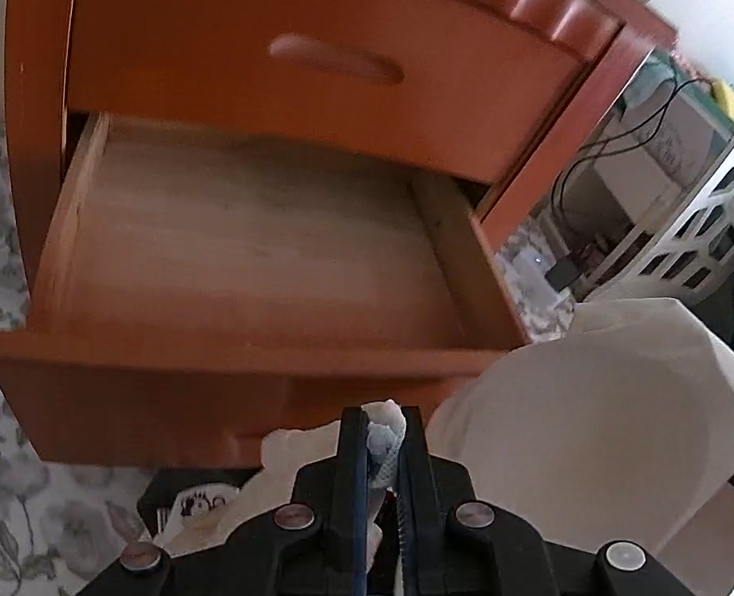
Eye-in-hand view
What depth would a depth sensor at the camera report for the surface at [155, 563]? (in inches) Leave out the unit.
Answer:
2.5
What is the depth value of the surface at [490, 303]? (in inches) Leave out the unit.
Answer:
16.5
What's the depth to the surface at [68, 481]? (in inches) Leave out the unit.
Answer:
13.9
